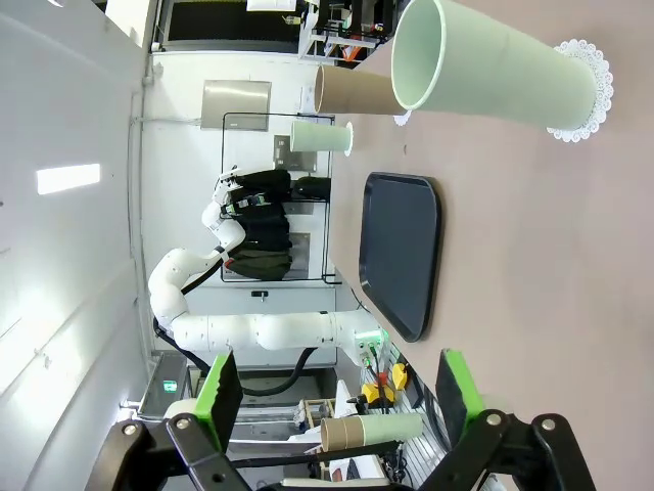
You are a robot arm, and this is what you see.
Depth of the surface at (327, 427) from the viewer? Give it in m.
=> 0.81 metres
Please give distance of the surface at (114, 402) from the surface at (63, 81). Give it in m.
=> 3.02 metres
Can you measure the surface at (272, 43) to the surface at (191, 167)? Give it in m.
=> 1.81 metres
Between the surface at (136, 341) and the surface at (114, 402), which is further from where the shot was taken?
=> the surface at (136, 341)
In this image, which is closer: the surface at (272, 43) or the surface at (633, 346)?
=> the surface at (633, 346)
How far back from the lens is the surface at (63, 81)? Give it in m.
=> 1.99 metres
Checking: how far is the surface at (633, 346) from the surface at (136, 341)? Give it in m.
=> 4.75 metres
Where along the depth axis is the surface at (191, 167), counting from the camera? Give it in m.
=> 4.11 metres
